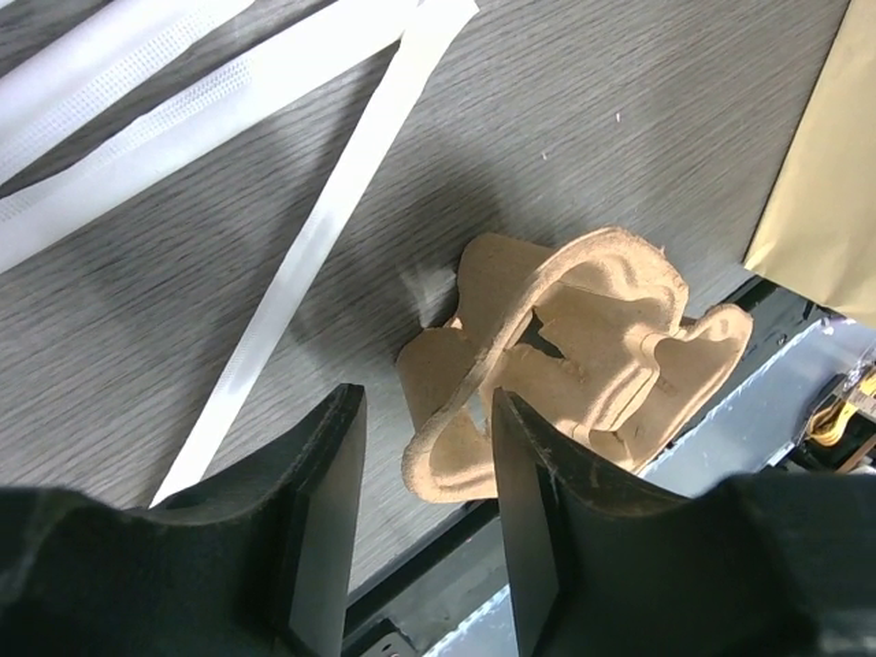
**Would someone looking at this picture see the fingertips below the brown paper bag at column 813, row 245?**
Yes

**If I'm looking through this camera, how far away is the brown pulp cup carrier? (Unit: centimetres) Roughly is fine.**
19 centimetres

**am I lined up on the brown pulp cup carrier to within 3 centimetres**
No

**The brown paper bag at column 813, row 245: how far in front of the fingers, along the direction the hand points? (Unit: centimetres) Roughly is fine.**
14 centimetres

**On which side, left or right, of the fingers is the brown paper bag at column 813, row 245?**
Right

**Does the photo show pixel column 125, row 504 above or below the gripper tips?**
Below

